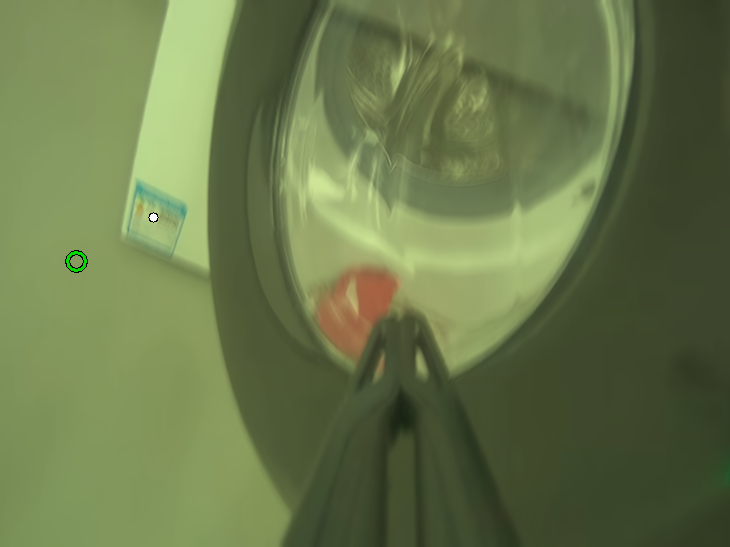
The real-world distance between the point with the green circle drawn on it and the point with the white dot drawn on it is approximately 0.125 m.
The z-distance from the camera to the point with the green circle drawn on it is 0.603 m.
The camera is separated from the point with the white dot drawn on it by 0.600 m.
